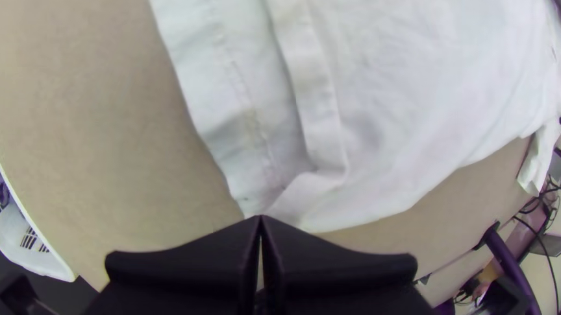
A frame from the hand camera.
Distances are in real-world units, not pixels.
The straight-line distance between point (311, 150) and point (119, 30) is 4.6 inches.
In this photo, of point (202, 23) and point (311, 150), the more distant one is point (311, 150).
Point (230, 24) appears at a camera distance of 3.3 inches.
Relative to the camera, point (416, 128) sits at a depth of 4.5 inches.
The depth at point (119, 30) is 3.0 inches.
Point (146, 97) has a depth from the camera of 3.8 inches.
